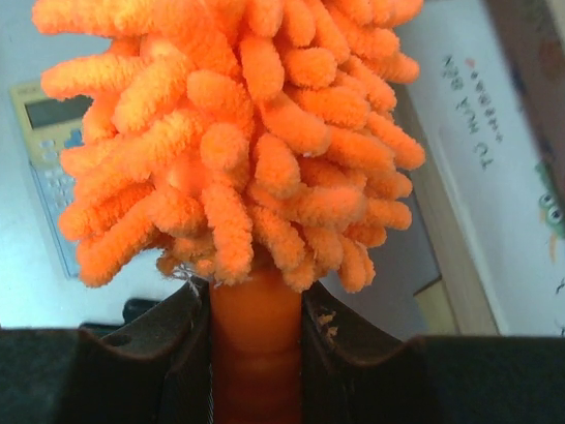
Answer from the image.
pixel (140, 239) depth estimate (millimeters): 79
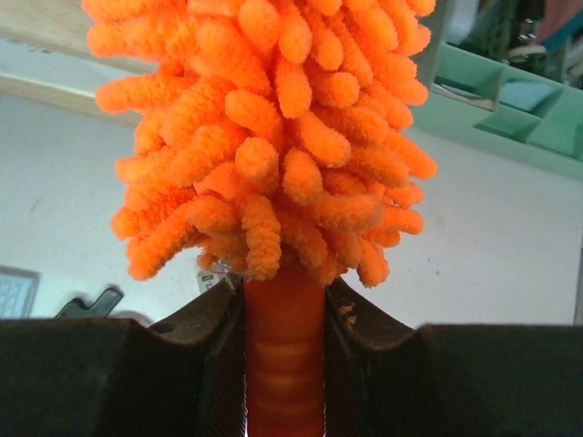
pixel (140, 204) depth estimate (millimeters): 84
